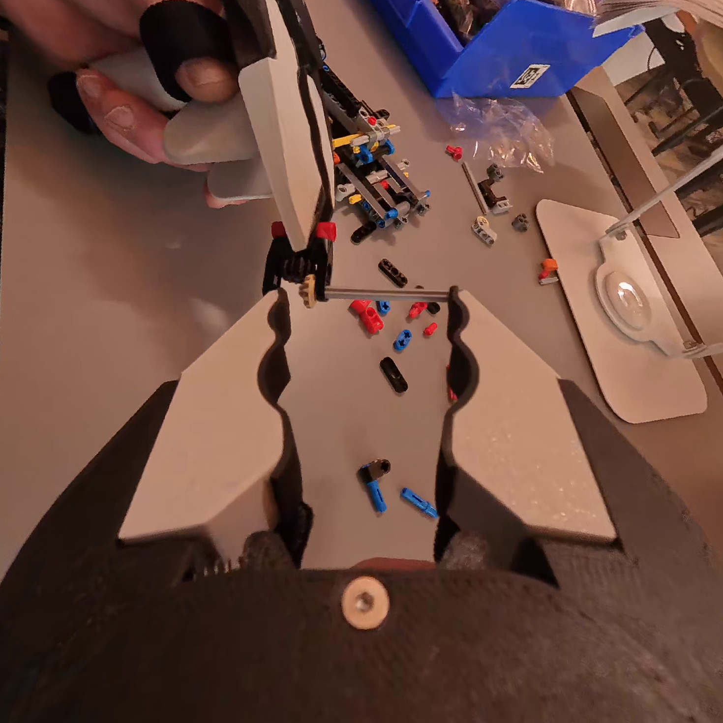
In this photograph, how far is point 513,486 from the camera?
0.069 metres

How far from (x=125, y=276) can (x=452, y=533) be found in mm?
214

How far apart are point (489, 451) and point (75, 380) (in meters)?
0.174

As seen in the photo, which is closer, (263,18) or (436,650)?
(436,650)

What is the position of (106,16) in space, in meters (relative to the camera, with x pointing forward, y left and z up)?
(0.158, 0.107, 0.147)

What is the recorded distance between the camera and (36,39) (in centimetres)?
17.4

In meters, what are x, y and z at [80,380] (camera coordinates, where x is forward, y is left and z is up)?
(0.173, 0.119, -0.007)

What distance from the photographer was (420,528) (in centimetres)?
21.9

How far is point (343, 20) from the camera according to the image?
34.2 cm

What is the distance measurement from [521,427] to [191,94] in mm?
163

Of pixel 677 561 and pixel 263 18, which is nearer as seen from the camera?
pixel 677 561

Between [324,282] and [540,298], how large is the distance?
9.99 inches

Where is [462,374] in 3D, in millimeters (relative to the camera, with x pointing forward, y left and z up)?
(104, -27, -3)

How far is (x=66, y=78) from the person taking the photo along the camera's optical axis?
7.08 inches

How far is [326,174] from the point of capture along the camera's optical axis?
0.165 meters

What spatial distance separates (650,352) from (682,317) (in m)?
0.114

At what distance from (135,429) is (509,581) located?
71 millimetres

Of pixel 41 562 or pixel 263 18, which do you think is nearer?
pixel 41 562

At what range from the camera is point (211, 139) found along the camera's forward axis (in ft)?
0.485

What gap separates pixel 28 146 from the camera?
0.191 meters

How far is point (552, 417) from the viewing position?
8.1 centimetres
